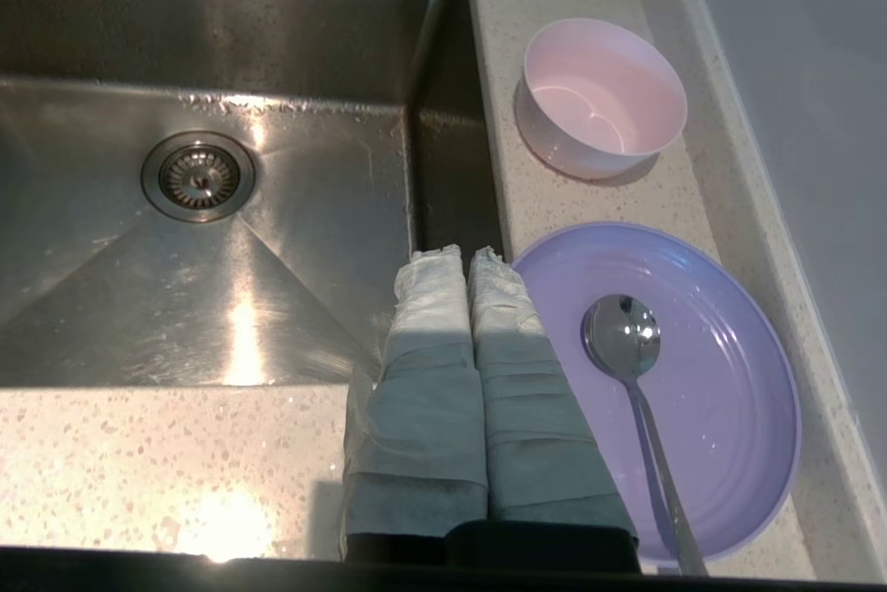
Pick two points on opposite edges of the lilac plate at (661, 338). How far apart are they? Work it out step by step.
Real size ≈ 19.4 cm
Endpoints: (611, 223), (749, 541)
Apparent size = √((749 - 611)² + (541 - 223)²) = 347 px
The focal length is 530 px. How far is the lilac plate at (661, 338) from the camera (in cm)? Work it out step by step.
Distance = focal length · real size / apparent size = 530 · 19.4 / 347 = 29.6 cm
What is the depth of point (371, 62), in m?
0.591
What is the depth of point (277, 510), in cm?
26.7
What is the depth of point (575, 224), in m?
0.368
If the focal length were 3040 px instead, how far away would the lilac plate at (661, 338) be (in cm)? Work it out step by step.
Distance = focal length · real size / apparent size = 3040 · 19.4 / 347 = 170.0 cm
